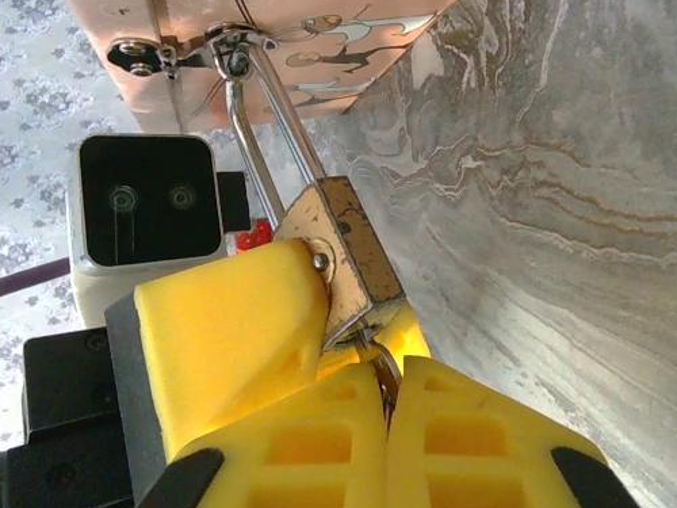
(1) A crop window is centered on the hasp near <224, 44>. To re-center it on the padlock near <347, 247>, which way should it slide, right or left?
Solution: right
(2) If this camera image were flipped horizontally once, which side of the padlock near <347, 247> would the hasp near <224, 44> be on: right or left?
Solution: right
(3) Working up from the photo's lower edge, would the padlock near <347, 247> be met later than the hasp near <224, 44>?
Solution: no
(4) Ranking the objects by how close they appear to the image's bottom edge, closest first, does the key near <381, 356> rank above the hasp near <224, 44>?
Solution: yes
